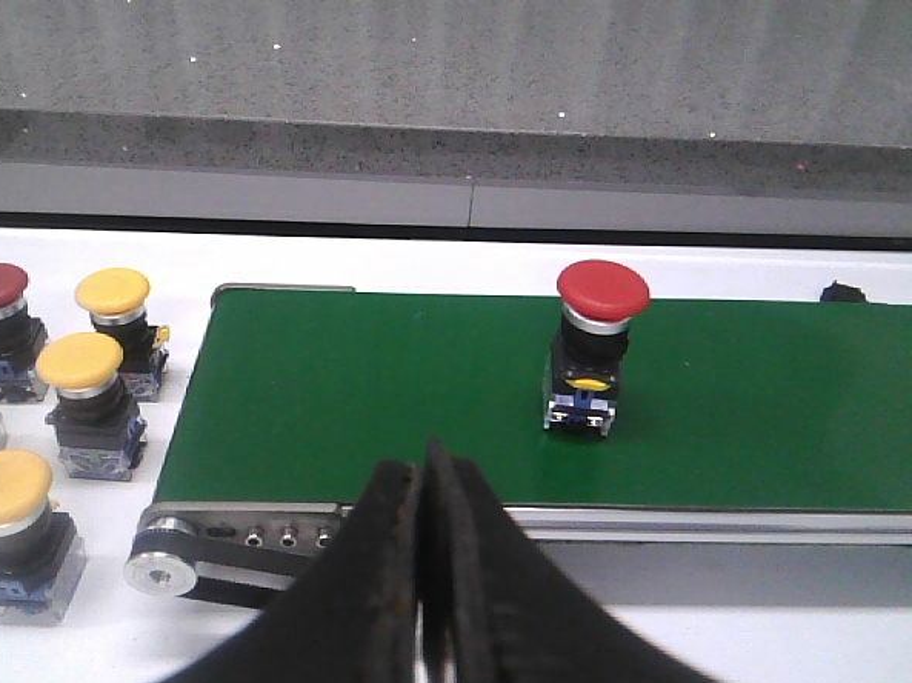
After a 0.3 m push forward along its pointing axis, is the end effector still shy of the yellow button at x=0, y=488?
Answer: no
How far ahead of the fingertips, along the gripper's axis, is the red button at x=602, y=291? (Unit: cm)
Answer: 21.5 cm ahead.
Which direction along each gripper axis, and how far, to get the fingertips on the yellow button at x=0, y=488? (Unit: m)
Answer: It's 0.166 m left, 0.093 m down and 0.172 m forward.
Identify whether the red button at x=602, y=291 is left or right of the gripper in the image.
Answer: Going by the photo, right.
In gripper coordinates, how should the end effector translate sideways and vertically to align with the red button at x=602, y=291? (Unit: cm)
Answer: Aligning the claw with the red button at x=602, y=291 in the gripper frame takes 8.1 cm right and 2.4 cm down.
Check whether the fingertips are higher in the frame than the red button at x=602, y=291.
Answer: No.
